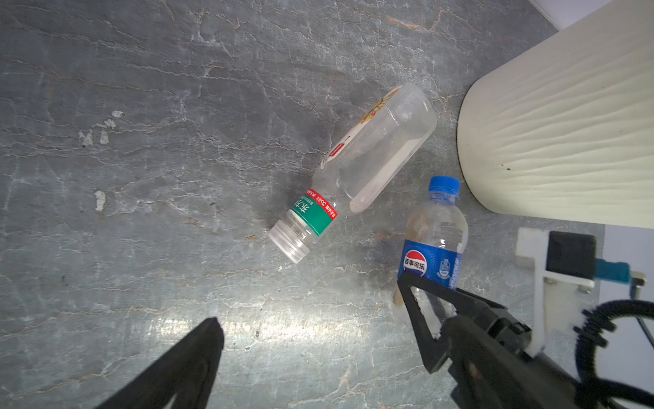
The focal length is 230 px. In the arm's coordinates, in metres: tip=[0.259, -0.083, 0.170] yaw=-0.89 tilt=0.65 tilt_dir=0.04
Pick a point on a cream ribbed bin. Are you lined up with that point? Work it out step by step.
Cream ribbed bin: pixel (566, 123)
Going straight down, the gripper lands at: (264, 260)
Gap right in the picture ≈ 0.272 m
Gap up in the picture ≈ 0.130 m
Picture right, in the arm's axes = (cos(yaw), sin(yaw)) = (cos(-0.89), sin(-0.89)) = (0.629, -0.777)
Picture up, in the arm's axes = (-sin(yaw), cos(yaw)) = (0.777, 0.629)
Move = gap right × picture right + gap up × picture up = 0.272 × (0.629, -0.777) + 0.130 × (0.777, 0.629) = (0.272, -0.130) m
Target = tip + move = (0.259, -0.083) + (0.272, -0.130) = (0.531, -0.213) m
Distance to move = √(0.272² + (-0.130)²) = 0.301 m
Lined up (within 0.02 m)? 0.301 ≥ 0.02, so no
